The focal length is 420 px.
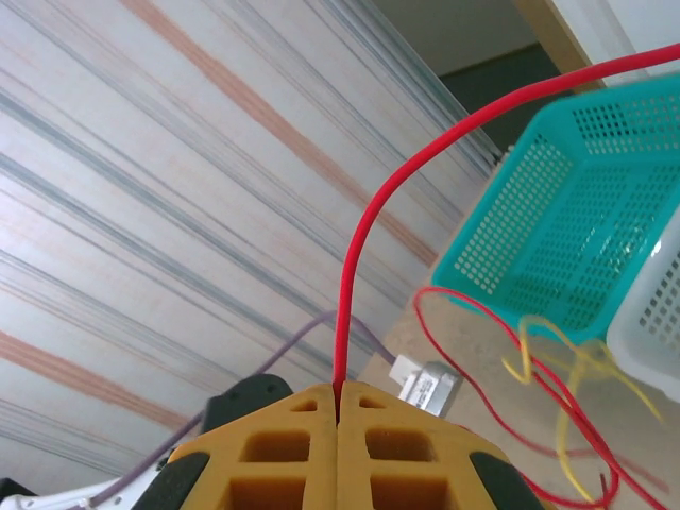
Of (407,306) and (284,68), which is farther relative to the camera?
(407,306)

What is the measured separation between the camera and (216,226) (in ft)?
2.324

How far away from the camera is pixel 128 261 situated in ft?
2.175

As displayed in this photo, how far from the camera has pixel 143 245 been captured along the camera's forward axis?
668mm

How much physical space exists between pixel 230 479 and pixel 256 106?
71.0 centimetres

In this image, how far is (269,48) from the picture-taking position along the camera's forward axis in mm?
693

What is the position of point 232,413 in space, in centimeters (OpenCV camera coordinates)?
(-6.9, 10.5, 27.2)

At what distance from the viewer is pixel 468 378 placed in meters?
0.573

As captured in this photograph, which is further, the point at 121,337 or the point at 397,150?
the point at 397,150

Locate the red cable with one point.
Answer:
(340, 330)

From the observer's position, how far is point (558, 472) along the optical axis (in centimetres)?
44.2

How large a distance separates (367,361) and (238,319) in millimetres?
288

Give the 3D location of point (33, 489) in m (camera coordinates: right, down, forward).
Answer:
(-0.484, 0.377, 0.663)

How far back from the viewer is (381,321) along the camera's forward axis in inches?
34.18

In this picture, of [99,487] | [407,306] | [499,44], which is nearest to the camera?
[99,487]

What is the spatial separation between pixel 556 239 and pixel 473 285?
0.138 meters

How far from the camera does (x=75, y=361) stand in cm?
65.8

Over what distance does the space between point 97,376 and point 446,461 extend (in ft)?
2.474
